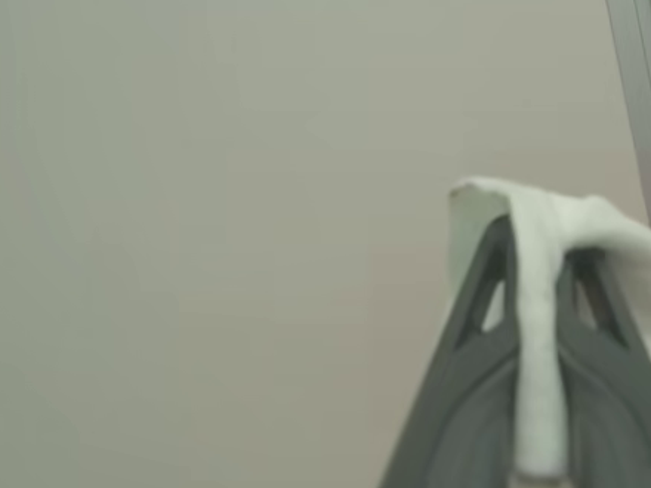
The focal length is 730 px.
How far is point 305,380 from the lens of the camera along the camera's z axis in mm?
406

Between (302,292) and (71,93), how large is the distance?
0.485 feet

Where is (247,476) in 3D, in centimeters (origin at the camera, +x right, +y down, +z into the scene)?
(-3.6, 12.0, 41.1)

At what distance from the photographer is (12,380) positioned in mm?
411

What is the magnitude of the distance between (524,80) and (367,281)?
0.14m

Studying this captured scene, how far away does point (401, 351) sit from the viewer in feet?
1.32

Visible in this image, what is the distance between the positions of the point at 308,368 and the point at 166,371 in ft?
0.22

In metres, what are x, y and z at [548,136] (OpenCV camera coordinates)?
(0.122, -0.060, 0.391)

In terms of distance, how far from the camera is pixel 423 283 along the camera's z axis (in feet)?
1.31

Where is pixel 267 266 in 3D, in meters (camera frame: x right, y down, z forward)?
(-0.028, 0.012, 0.403)

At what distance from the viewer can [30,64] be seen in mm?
399

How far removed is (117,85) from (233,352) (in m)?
0.15

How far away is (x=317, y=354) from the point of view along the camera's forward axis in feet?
1.33

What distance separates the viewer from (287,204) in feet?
1.31

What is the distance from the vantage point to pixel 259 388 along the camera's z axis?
407 millimetres

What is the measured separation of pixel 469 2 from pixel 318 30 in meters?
0.08

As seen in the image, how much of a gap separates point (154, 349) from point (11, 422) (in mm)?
72

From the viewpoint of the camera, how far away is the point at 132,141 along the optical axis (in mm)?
401
